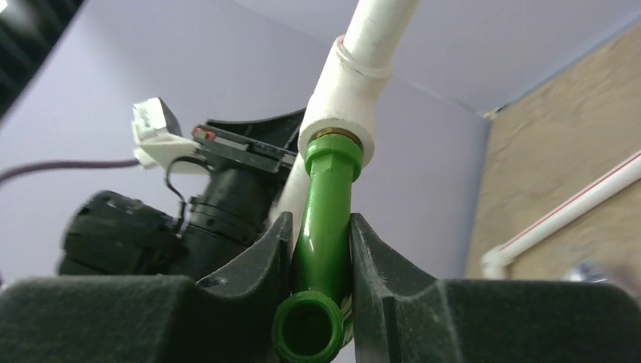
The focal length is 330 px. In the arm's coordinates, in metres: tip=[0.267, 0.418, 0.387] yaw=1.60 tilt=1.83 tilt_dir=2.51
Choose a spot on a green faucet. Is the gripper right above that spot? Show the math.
Green faucet: pixel (326, 189)
Where the gripper would land: right of the picture
Error right in the picture: about 0.017 m, after correcting for the viewing angle (in raw pixels, the point is left of the landing spot)
Error up in the picture: about -0.015 m
Picture right, in the arm's axes = (cos(yaw), sin(yaw)) = (cos(1.60), sin(1.60)) = (-0.029, 1.000)
Picture up, in the arm's axes = (-sin(yaw), cos(yaw)) = (-1.000, -0.029)
Move = error right * picture right + error up * picture up = 0.017 * (-0.029, 1.000) + (-0.015) * (-1.000, -0.029) = (0.015, 0.017) m
New position = tip + move = (0.267, 0.418) + (0.015, 0.017) = (0.282, 0.435) m
Length of the move = sqrt(0.015^2 + 0.017^2) = 0.023 m
Lined up (within 0.02 m)? 0.023 >= 0.02, so no
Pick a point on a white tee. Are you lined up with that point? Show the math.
White tee: pixel (346, 97)
Where the gripper would land: right of the picture
Error right in the picture: about 0.054 m, after correcting for the viewing angle (in raw pixels, the point is left of the landing spot)
Error up in the picture: about 0.008 m
Picture right, in the arm's axes = (cos(yaw), sin(yaw)) = (cos(1.60), sin(1.60)) = (-0.029, 1.000)
Picture up, in the arm's axes = (-sin(yaw), cos(yaw)) = (-1.000, -0.029)
Move = error right * picture right + error up * picture up = 0.054 * (-0.029, 1.000) + 0.008 * (-1.000, -0.029) = (-0.010, 0.054) m
New position = tip + move = (0.267, 0.418) + (-0.010, 0.054) = (0.257, 0.472) m
Length of the move = sqrt((-0.010)^2 + 0.054^2) = 0.055 m
Lined up (within 0.02 m)? 0.055 >= 0.02, so no
